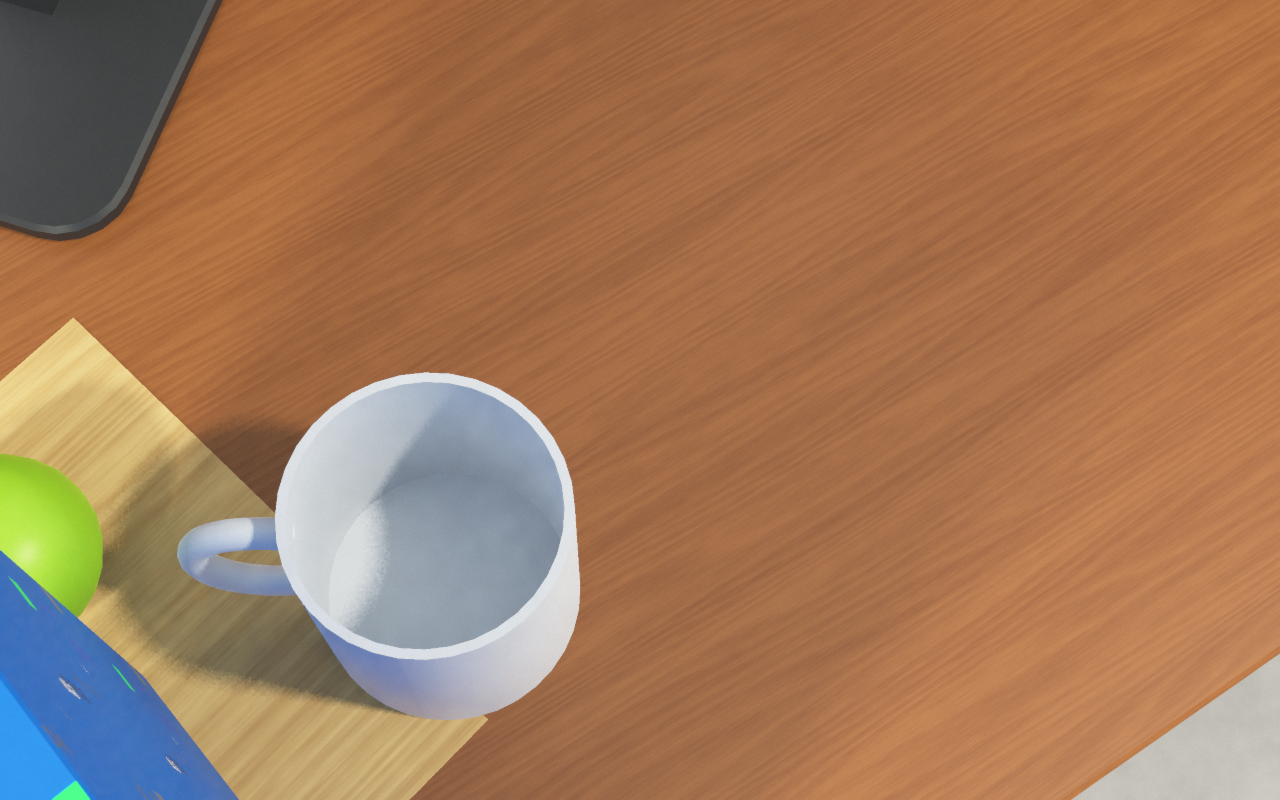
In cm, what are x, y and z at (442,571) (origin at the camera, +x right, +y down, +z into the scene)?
(-6.7, 5.8, 64.0)

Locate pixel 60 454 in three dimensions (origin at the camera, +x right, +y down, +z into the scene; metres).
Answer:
(-0.201, 0.019, 0.657)

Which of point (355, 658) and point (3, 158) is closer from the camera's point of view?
point (355, 658)

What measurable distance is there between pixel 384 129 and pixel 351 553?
0.539ft

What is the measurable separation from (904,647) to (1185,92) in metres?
0.24

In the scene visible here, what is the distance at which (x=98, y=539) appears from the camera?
0.61 meters

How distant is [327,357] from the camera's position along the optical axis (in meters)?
0.67

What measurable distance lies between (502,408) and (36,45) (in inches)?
10.27

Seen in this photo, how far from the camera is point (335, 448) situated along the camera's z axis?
58.3 cm

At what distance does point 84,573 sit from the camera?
604 mm

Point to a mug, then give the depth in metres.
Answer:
(419, 544), 0.643 metres

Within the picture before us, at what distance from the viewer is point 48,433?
2.163ft

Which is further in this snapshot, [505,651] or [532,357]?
[532,357]

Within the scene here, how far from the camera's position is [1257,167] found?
0.70 metres

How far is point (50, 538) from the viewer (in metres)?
0.59

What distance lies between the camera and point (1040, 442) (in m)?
0.66

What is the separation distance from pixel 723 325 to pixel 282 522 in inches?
7.63
